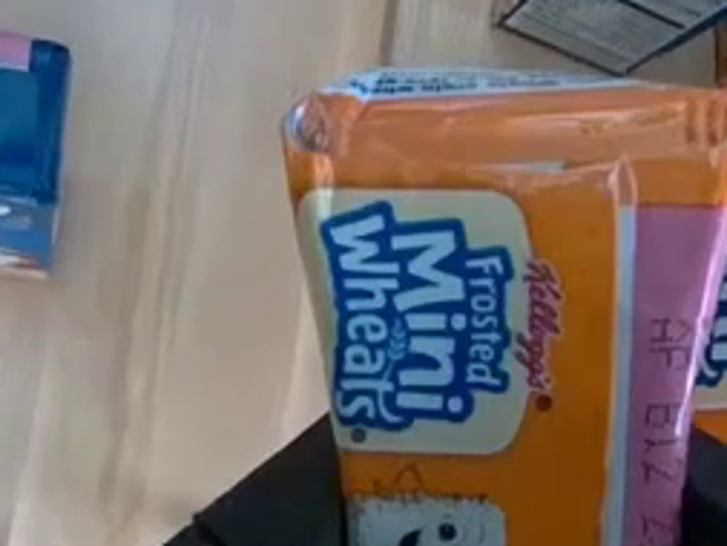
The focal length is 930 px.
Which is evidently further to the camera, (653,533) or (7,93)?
(7,93)

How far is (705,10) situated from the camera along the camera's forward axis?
212 mm

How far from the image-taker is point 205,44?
14.87 inches

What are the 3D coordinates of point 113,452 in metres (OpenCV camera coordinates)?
(-0.090, 0.065, 0.342)

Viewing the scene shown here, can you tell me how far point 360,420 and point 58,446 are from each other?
11.09 inches

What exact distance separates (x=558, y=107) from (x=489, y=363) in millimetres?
23

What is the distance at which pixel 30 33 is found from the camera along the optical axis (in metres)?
0.357

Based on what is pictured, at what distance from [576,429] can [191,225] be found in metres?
0.299

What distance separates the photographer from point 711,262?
77mm

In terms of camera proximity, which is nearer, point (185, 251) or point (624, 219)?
point (624, 219)

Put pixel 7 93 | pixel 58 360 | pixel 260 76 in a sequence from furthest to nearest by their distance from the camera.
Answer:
pixel 260 76
pixel 58 360
pixel 7 93

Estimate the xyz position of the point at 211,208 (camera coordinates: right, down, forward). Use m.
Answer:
(-0.059, -0.025, 0.367)

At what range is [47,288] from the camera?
344mm

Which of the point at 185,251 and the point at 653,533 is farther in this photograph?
the point at 185,251

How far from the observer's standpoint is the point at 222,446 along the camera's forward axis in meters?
0.354

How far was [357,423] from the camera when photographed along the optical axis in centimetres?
8.1

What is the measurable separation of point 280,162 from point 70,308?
99 mm

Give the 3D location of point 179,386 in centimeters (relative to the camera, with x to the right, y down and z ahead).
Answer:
(-6.8, 4.3, 35.3)

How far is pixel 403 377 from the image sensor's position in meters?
0.080

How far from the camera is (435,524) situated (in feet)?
0.268

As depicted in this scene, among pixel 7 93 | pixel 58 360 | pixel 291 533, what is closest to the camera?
pixel 291 533

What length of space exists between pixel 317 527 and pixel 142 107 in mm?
313
